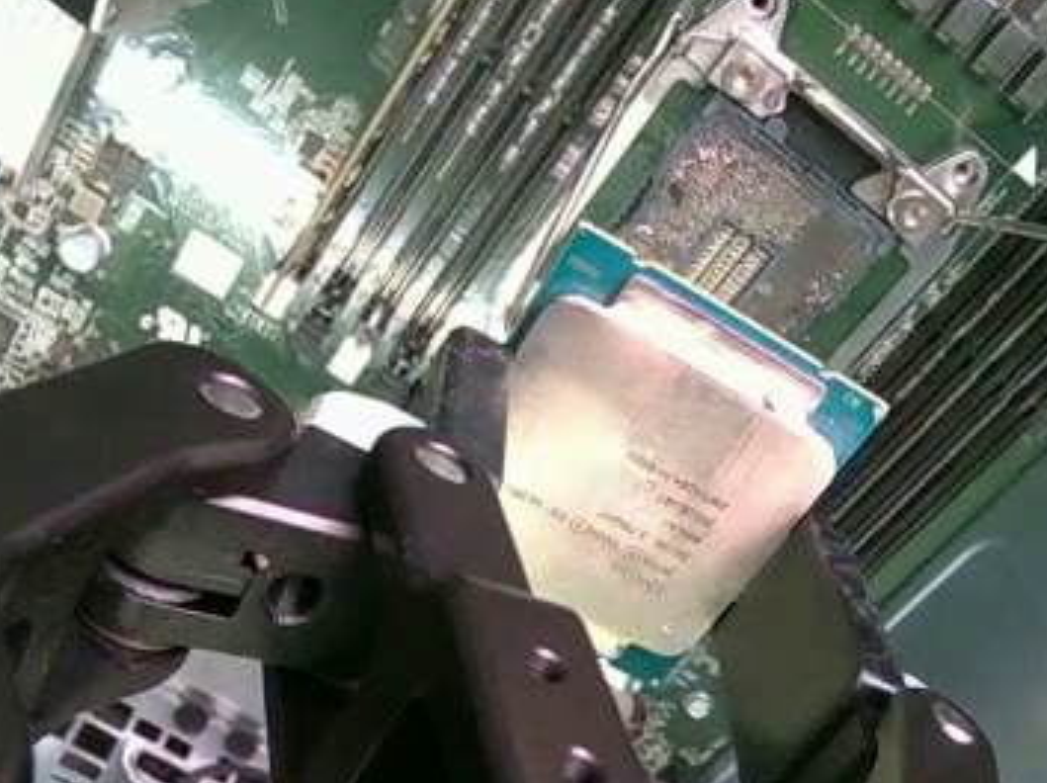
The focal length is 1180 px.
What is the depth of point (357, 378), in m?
0.265
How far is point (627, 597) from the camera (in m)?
0.162
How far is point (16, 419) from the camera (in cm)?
9.2
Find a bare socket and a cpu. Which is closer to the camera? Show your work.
Bare socket: at (769, 194), depth ≈ 25.2 cm
Cpu: at (671, 476), depth ≈ 15.2 cm
Comparison: 15.2 < 25.2
Closer to the camera: cpu
